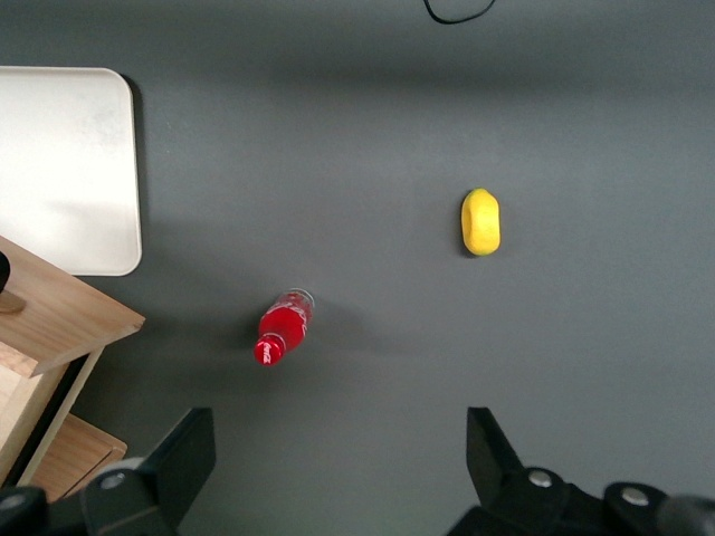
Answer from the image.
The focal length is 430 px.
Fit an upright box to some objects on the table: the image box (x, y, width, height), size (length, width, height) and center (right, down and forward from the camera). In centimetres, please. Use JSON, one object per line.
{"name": "red soda bottle", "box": [254, 288, 60, 78], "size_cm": [4.6, 4.3, 19.0], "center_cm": [-8.1, 5.6, 51.0]}
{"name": "yellow sponge", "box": [461, 189, 39, 67], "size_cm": [8.3, 4.1, 5.2], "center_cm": [15.8, -5.9, 56.1]}

